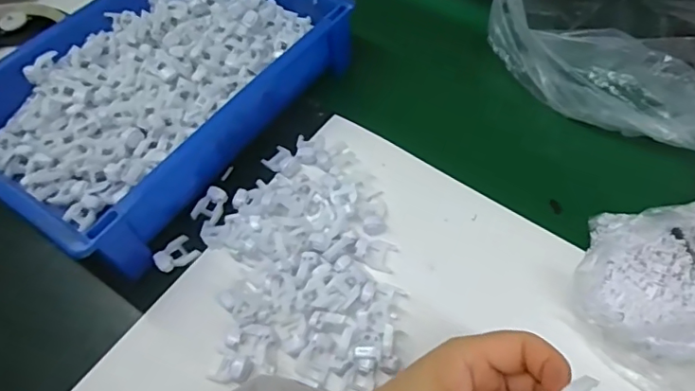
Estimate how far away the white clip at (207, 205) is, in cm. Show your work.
Opposite edges: (226, 191), (203, 225)
True span ≈ 3.2 cm
Apparent span = √((226 − 203)² + (225 − 191)²) = 41 px
Focal length ≈ 530 px
Depth = focal length × true span ÷ apparent span = 530 × 3.2 ÷ 41 = 41.4 cm
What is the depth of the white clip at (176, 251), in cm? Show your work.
Opposite edges: (154, 264), (189, 238)
True span ≈ 3.3 cm
Apparent span = √((189 − 154)² + (264 − 238)²) = 44 px
Depth = focal length × true span ÷ apparent span = 530 × 3.3 ÷ 44 = 39.8 cm
